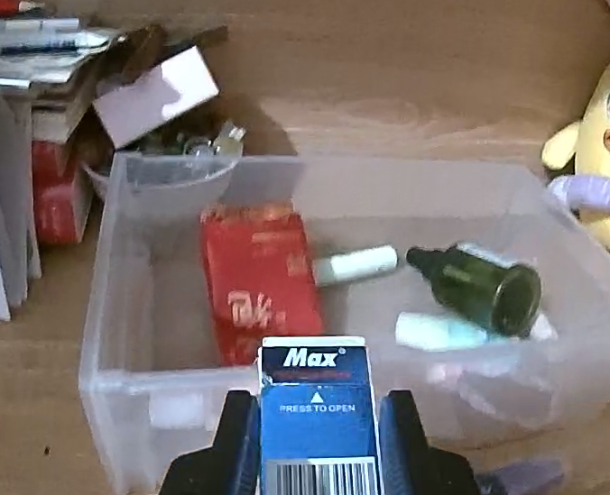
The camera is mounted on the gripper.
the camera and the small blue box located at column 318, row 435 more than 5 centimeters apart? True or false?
True
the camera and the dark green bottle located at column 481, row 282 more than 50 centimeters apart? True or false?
False
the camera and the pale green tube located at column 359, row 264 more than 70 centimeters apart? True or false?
False
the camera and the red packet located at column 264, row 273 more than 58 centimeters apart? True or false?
False
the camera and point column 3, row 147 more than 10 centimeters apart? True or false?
True
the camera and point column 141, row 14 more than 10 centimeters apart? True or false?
True
